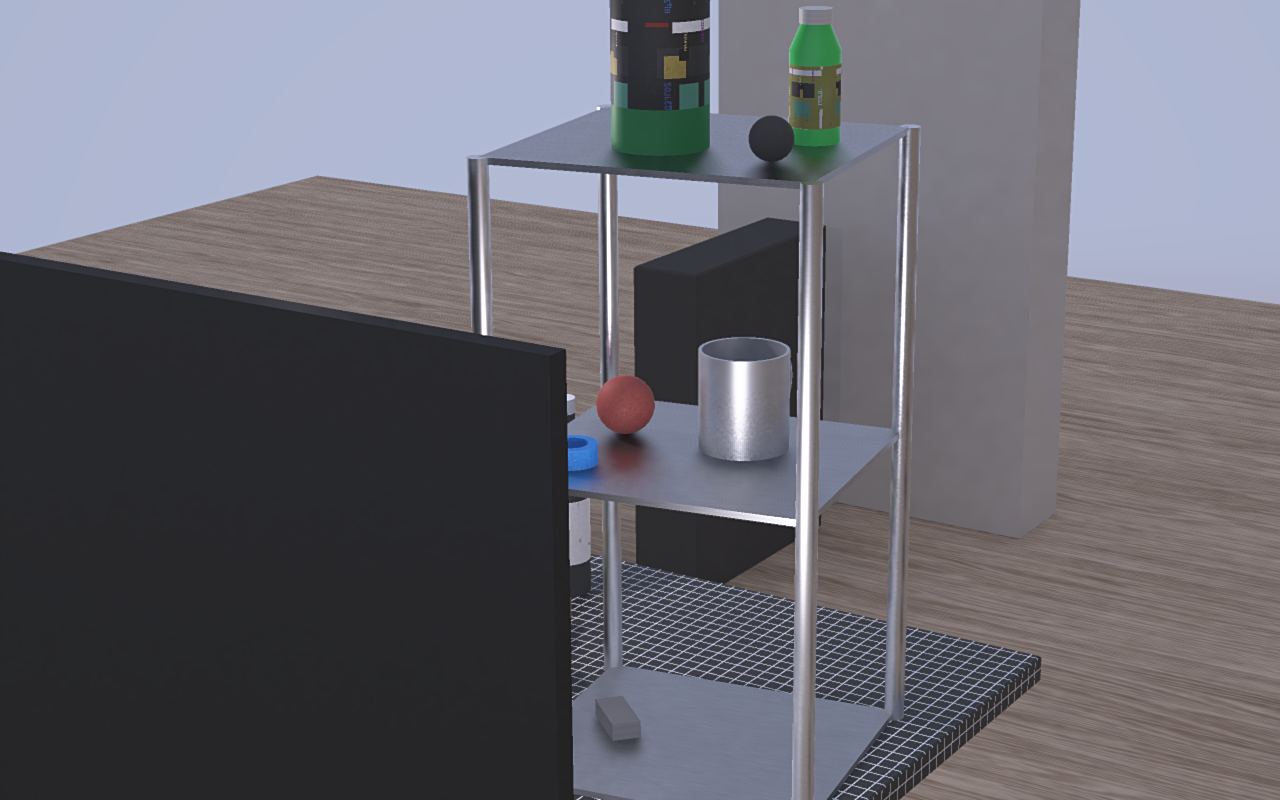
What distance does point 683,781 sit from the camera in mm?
2167

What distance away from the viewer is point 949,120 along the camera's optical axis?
15.255ft

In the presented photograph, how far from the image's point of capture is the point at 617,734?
225.2cm

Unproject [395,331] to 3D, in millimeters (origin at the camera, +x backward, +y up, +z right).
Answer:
(-1637, 49, -174)

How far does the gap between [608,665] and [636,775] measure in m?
0.257

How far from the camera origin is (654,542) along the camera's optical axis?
4.505 meters

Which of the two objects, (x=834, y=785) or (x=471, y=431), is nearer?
(x=471, y=431)

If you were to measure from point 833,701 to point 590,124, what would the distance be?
640mm

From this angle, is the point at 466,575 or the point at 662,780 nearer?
the point at 466,575

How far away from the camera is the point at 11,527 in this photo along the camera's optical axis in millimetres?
1924

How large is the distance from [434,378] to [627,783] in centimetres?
66.9

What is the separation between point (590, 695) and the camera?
235.6 cm

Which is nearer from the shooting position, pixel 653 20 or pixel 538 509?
pixel 538 509

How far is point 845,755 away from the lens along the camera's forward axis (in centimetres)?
221.8

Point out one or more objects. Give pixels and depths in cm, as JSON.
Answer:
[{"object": "ball", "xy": [771, 138], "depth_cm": 195.9}]

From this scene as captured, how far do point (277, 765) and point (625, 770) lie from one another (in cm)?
46.6

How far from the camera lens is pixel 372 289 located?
6.887m

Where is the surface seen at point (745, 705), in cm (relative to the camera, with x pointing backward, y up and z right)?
(-233.0, -30.9, 10.7)
